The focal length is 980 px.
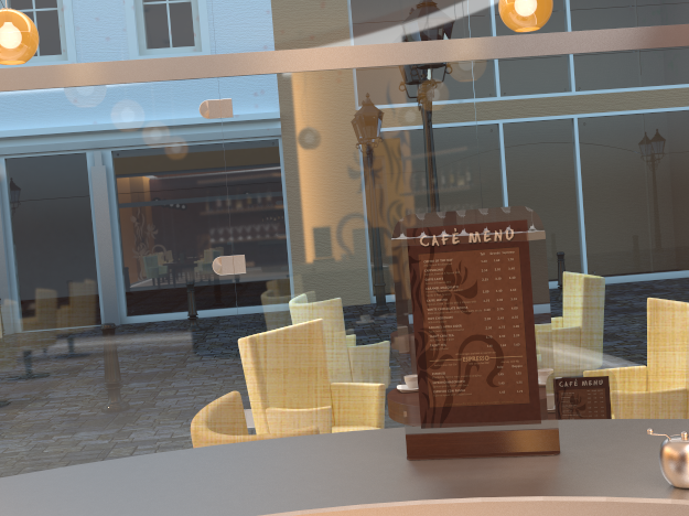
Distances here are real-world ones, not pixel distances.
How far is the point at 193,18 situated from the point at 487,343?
5.04 meters

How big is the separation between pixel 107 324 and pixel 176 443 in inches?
34.9

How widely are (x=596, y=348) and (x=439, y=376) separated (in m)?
5.03

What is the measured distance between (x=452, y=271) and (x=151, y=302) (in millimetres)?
4857

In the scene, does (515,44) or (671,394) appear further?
(515,44)

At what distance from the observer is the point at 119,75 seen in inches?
245

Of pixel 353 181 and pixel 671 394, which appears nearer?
pixel 671 394

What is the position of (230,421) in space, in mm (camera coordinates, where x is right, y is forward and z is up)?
(-343, 2960, -495)

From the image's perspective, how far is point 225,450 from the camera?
1.84 meters

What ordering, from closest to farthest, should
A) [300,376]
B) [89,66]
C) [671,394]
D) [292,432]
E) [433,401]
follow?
[433,401] → [292,432] → [671,394] → [300,376] → [89,66]

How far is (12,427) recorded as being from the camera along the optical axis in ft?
20.5

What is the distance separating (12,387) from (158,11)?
2.55 metres

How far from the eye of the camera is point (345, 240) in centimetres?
633

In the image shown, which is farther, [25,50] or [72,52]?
[72,52]

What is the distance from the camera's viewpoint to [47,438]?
627 centimetres

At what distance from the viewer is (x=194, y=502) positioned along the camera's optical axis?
1.50 meters

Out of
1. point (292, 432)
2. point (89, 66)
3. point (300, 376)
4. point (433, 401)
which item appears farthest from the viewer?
point (89, 66)

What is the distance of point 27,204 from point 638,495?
18.0ft

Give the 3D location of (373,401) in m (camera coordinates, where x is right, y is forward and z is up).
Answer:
(0.15, 5.01, -0.74)

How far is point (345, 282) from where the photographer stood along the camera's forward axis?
634cm

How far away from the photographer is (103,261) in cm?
626

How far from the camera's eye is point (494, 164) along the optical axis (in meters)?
6.36

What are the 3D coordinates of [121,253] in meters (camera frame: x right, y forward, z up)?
(-1.42, 6.26, 0.03)
